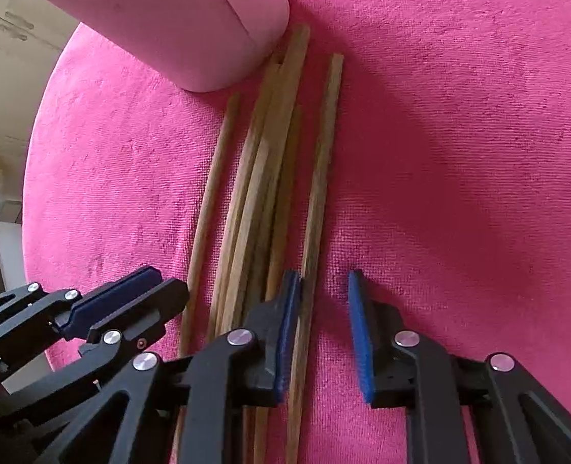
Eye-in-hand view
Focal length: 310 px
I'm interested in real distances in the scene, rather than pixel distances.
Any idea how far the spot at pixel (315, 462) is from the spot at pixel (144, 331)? 11 cm
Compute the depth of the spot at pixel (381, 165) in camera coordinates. 12 cm
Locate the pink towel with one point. (500, 142)
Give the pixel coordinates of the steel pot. I can't spot any steel pot.
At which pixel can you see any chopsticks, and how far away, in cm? (266, 172), 13 cm
